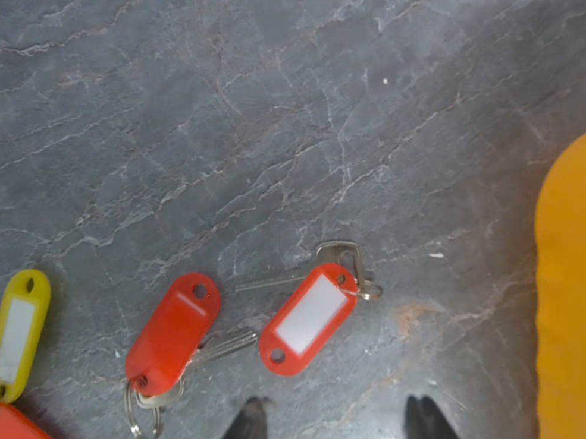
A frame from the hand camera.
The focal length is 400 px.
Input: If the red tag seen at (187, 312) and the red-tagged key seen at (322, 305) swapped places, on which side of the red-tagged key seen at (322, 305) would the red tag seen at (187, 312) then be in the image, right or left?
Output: Right
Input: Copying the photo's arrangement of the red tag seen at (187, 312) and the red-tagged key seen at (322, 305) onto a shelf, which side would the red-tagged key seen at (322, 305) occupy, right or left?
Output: Right
